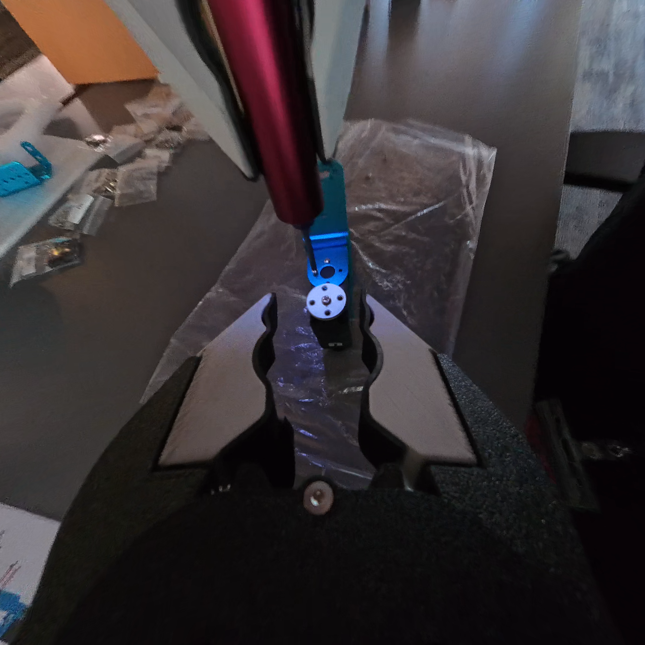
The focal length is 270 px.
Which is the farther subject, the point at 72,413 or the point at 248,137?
the point at 72,413

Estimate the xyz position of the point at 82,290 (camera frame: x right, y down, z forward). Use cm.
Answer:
(-19.8, -2.6, 22.3)

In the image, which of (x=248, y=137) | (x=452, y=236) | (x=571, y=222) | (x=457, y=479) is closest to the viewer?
(x=457, y=479)

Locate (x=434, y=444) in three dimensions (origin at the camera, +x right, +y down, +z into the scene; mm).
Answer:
(27, 29, 65)

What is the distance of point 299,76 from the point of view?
0.239ft

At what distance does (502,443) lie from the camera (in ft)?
0.214

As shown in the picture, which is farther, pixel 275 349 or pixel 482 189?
pixel 482 189

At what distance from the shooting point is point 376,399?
77 millimetres

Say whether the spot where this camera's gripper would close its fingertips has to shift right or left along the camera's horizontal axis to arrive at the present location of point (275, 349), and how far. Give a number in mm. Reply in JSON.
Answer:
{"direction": "left", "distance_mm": 32}

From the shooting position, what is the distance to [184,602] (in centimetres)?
4.0

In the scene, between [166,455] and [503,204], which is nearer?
[166,455]

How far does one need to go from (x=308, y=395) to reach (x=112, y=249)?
22.0cm

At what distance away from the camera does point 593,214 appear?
3.608 ft

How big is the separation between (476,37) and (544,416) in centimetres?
42.7

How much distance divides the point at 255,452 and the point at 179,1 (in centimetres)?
10.6

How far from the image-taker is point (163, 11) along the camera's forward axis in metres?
0.060

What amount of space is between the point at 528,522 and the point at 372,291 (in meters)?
0.153

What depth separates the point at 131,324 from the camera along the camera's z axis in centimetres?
20.4

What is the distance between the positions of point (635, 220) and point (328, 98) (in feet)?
0.611

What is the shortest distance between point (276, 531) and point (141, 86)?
20.64 inches

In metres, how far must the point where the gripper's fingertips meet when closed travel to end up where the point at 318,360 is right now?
0.045

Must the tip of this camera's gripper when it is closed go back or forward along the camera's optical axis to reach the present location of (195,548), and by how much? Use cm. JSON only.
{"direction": "back", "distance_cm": 10.8}

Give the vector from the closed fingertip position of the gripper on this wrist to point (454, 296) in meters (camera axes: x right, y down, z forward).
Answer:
(0.090, -0.004, 0.033)

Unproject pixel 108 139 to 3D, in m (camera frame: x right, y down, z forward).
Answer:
(-0.237, -0.202, 0.299)

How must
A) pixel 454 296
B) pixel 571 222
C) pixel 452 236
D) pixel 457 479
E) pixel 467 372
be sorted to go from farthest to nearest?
pixel 571 222
pixel 452 236
pixel 454 296
pixel 467 372
pixel 457 479

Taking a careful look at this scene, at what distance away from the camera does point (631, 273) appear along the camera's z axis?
0.149 metres

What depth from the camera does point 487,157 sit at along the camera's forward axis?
0.774 feet
